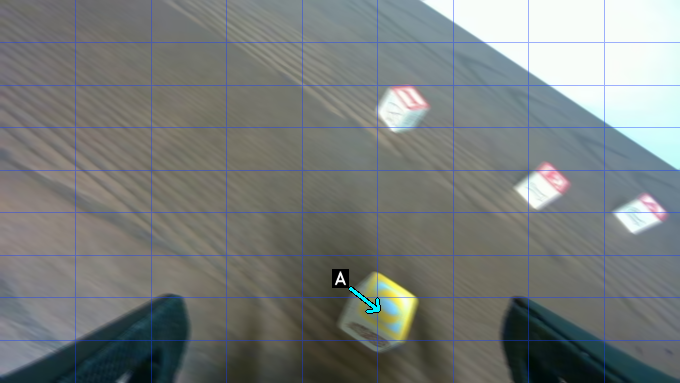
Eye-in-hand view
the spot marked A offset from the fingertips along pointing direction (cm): 7
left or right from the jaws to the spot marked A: right
